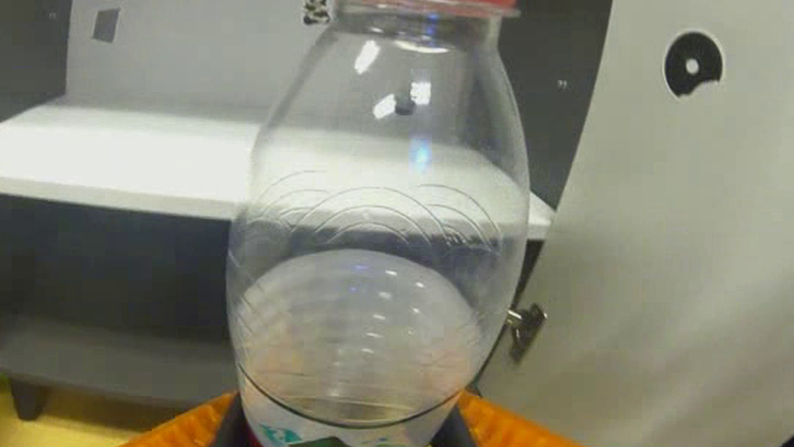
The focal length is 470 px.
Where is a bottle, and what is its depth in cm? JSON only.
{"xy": [380, 222], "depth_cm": 7.2}
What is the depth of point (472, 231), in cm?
7.4
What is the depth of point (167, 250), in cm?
50.1
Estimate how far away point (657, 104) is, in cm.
22.9
